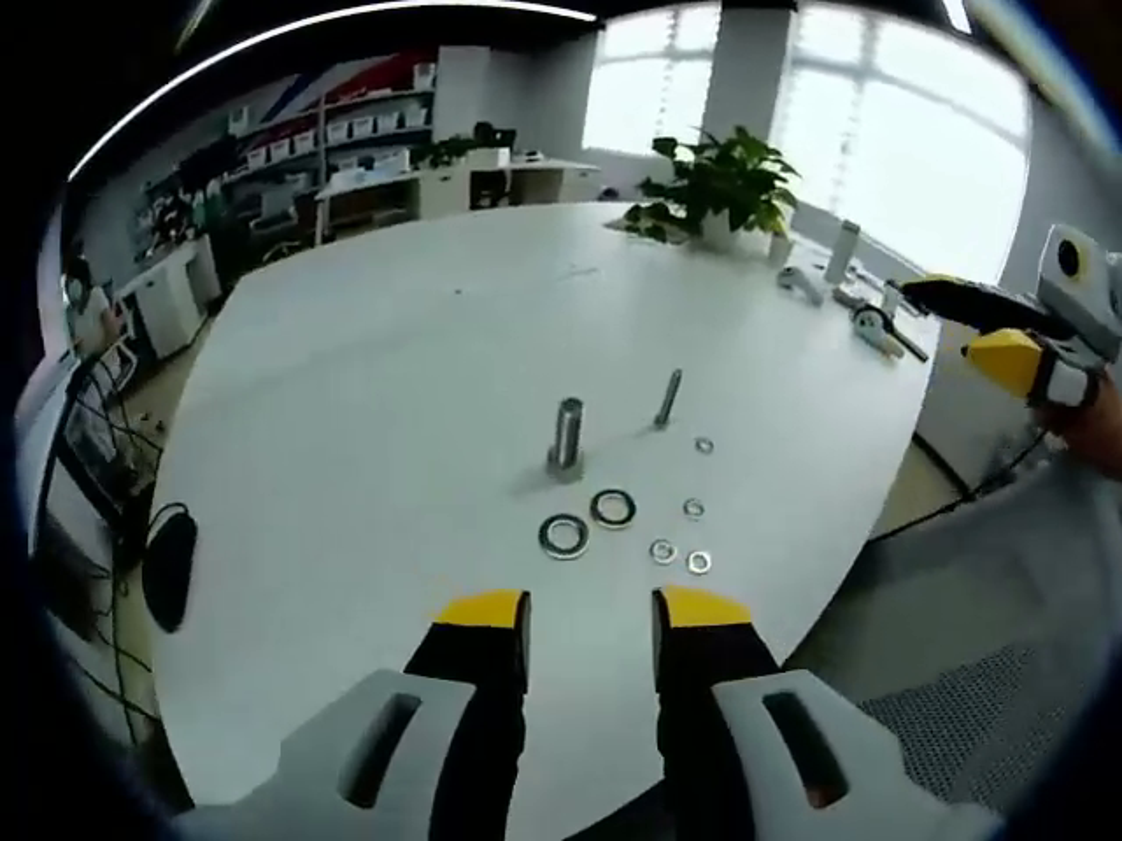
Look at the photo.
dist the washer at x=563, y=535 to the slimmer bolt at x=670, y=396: 155 millimetres
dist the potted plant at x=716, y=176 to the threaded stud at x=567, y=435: 838 millimetres
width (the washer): 35 millimetres
